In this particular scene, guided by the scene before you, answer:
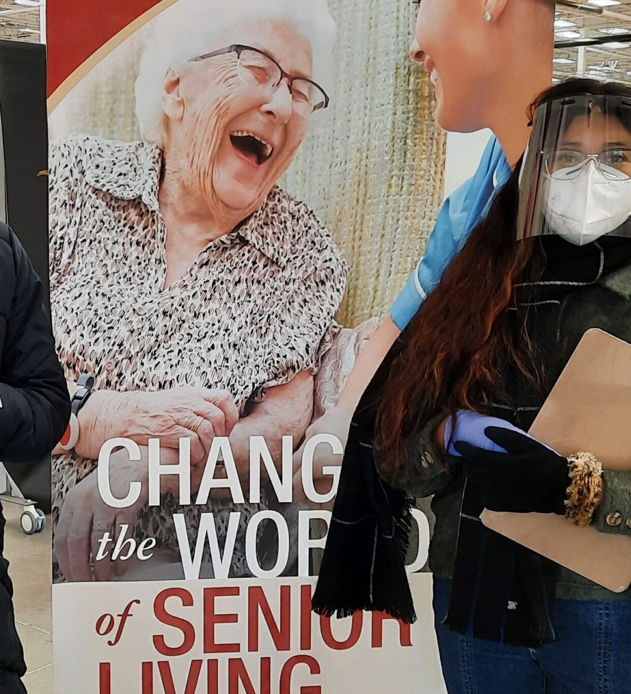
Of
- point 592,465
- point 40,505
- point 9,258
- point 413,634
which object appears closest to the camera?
point 592,465

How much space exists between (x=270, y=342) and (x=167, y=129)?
404mm

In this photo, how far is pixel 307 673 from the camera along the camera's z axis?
188cm

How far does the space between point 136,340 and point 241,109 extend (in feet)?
1.41

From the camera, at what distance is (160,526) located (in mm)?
1784

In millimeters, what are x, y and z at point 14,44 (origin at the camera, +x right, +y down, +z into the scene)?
(-957, -961, 3176)

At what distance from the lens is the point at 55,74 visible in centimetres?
166

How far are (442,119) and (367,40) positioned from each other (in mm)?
187

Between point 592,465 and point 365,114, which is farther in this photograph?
point 365,114

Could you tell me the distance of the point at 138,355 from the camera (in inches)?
68.5

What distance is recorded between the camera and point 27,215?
373 cm

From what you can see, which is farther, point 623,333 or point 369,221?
point 369,221

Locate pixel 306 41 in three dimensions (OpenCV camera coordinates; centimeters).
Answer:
(-2, -52, 173)

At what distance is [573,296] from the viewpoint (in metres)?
1.40

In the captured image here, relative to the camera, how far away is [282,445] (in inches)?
71.1

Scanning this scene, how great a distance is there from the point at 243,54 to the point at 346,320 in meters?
0.49

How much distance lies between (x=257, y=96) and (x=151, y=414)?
1.87ft

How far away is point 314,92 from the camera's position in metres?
1.74

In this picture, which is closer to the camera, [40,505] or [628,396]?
[628,396]

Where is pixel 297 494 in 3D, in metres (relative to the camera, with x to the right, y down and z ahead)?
(-0.03, 0.26, 1.83)

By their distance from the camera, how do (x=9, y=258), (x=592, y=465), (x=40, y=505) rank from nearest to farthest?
(x=592, y=465) < (x=9, y=258) < (x=40, y=505)

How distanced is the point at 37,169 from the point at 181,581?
223 cm

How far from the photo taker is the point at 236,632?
184 centimetres
